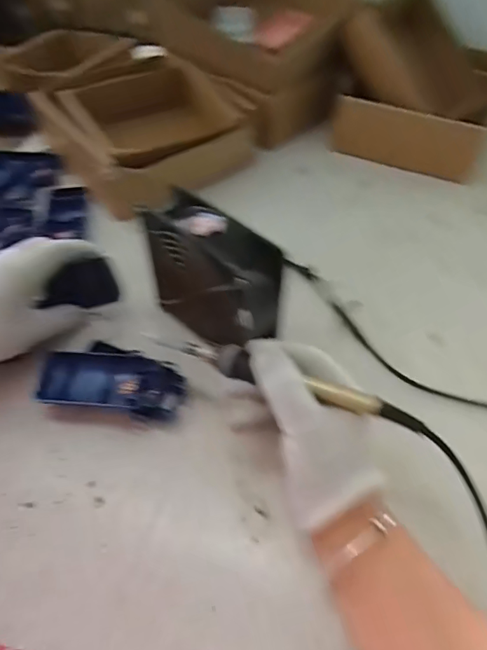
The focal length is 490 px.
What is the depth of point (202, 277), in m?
0.369
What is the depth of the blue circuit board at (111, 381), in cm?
39.2
